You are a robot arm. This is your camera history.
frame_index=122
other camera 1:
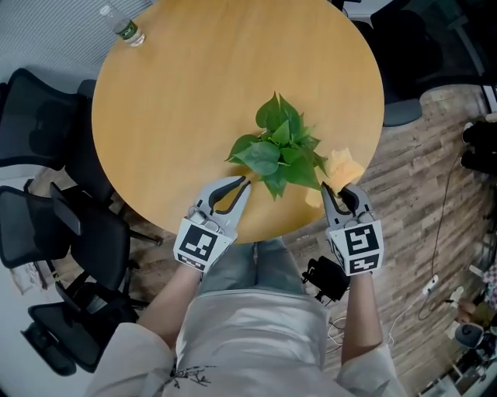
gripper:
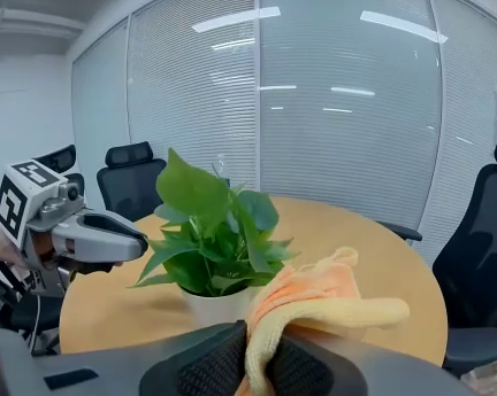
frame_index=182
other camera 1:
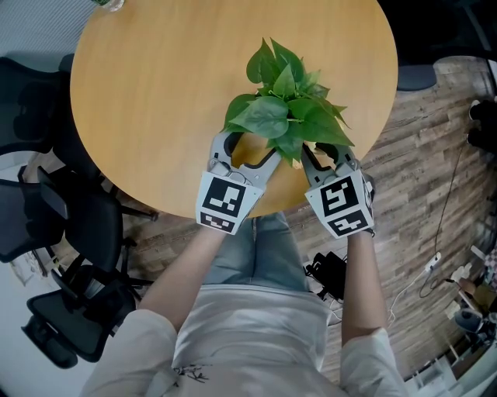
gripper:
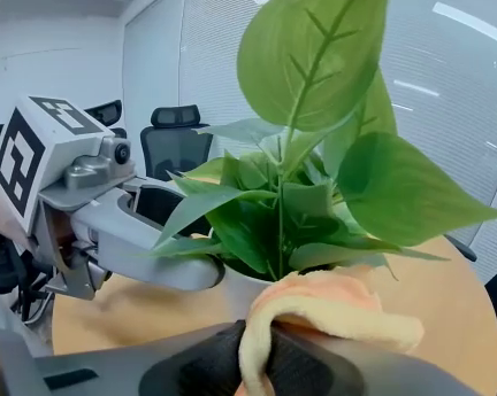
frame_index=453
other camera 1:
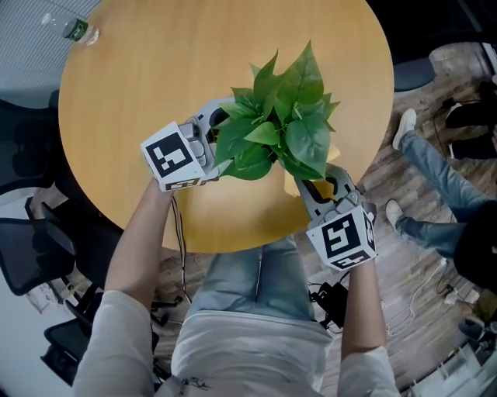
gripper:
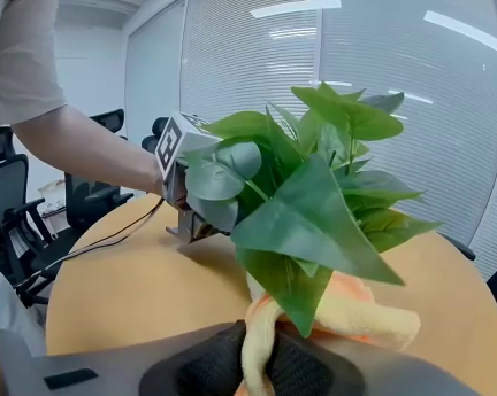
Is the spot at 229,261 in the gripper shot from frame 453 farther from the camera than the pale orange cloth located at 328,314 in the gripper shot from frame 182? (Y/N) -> Y
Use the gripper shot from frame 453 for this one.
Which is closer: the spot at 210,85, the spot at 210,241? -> spot at 210,241
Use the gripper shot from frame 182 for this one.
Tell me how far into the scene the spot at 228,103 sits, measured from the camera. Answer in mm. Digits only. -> 1166
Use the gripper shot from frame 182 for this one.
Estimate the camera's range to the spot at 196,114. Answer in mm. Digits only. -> 1233
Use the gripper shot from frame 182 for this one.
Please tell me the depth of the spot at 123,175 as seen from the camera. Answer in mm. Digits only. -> 147
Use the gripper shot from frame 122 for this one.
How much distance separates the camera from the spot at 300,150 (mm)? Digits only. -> 1026
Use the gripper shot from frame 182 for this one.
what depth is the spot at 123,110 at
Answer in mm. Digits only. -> 1849
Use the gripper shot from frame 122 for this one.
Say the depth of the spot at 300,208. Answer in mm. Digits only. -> 771
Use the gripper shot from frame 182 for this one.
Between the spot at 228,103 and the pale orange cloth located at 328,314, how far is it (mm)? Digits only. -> 1316
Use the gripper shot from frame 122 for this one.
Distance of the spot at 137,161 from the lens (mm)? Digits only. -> 1222
